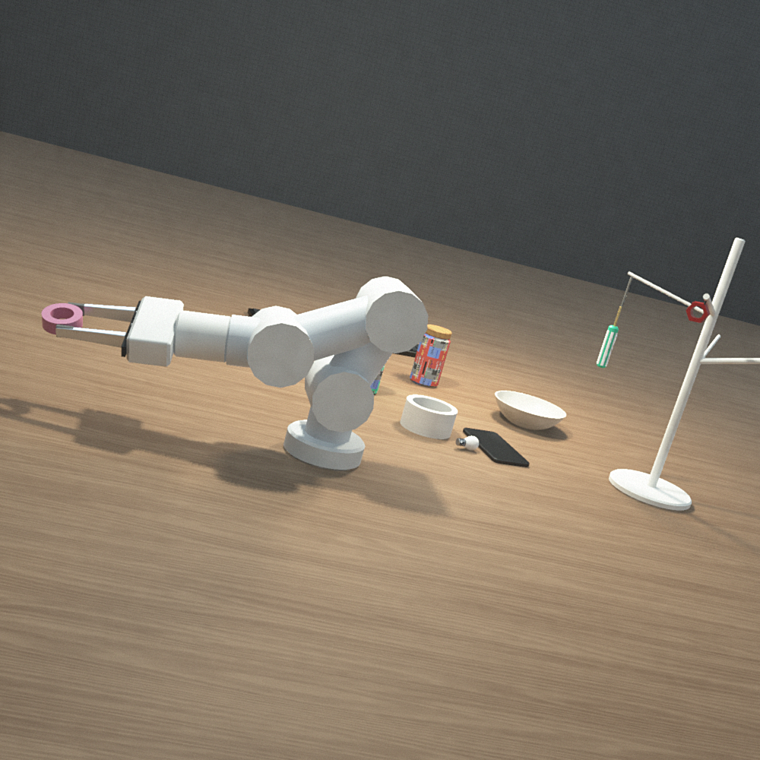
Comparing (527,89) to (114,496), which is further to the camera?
(527,89)

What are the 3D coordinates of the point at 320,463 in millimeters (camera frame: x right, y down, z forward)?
(-89, 125, 1398)

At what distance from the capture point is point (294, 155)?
4806mm

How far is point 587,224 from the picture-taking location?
5031mm

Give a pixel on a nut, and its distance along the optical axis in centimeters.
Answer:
(690, 311), 155.8 centimeters

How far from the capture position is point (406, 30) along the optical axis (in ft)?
15.357

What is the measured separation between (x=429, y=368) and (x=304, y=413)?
45.4 centimetres

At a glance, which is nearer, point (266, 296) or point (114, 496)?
point (114, 496)

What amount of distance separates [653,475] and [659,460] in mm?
30

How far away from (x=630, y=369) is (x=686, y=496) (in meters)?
1.215

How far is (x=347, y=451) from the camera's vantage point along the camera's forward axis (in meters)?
1.407

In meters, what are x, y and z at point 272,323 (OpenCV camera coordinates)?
(-0.149, -0.078, 1.299)

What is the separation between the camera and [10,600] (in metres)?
0.875

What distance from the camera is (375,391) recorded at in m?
1.852

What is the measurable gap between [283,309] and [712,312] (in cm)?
74.6

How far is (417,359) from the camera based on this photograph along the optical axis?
2.022 meters

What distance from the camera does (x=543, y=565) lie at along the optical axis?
1274 millimetres

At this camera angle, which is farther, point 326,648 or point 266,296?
point 266,296
